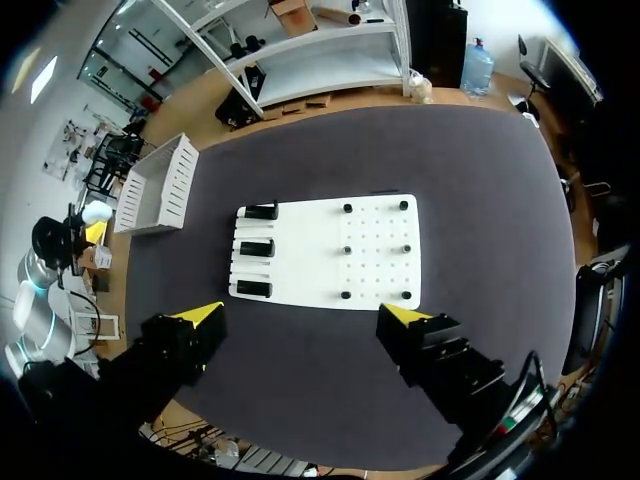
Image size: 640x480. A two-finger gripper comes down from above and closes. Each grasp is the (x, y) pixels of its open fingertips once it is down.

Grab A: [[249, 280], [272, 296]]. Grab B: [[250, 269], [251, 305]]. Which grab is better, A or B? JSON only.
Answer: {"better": "B", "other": "finger_hits_object"}

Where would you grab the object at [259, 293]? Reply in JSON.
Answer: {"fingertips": [[257, 301], [258, 275]]}

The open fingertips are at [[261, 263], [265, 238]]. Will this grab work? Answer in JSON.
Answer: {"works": true}

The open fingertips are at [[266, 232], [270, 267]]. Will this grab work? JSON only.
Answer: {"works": true}

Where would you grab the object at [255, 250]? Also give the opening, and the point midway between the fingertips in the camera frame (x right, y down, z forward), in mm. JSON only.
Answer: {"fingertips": [[262, 263], [264, 237]], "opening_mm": 41, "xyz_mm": [-68, 27, 324]}

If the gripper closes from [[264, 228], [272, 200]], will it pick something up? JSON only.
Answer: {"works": true}

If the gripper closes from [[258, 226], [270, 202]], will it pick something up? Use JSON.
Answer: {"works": true}

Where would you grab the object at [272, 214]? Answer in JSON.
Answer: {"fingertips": [[265, 226], [269, 202]]}

